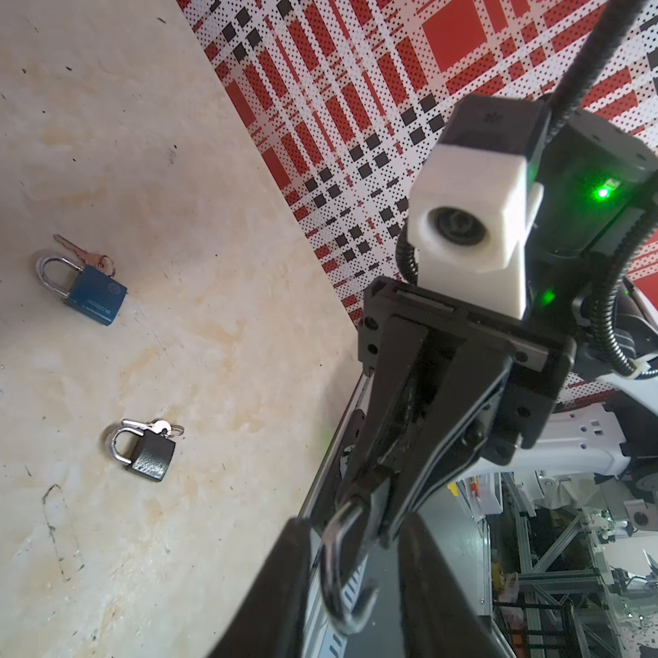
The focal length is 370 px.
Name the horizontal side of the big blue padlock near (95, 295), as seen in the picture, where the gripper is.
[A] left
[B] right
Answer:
B
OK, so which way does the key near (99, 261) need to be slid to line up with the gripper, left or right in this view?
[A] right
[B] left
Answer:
A
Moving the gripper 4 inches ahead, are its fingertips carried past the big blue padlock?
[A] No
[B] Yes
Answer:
A
